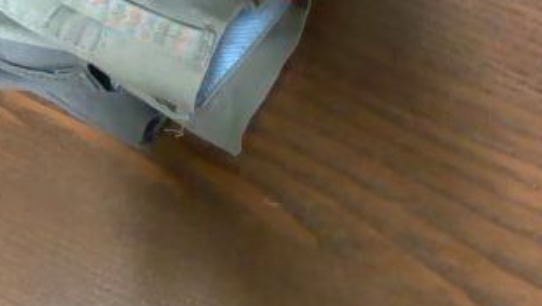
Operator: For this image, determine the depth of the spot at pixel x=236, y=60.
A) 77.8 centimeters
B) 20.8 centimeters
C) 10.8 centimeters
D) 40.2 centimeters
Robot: B) 20.8 centimeters
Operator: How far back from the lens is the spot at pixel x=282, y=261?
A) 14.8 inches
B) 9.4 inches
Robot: B) 9.4 inches
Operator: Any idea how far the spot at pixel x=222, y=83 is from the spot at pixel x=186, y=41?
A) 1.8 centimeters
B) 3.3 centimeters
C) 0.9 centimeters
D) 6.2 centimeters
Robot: B) 3.3 centimeters
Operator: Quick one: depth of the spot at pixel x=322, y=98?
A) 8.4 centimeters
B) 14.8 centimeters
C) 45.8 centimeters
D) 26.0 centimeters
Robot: D) 26.0 centimeters
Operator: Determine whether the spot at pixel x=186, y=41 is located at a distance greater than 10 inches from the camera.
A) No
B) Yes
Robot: A) No
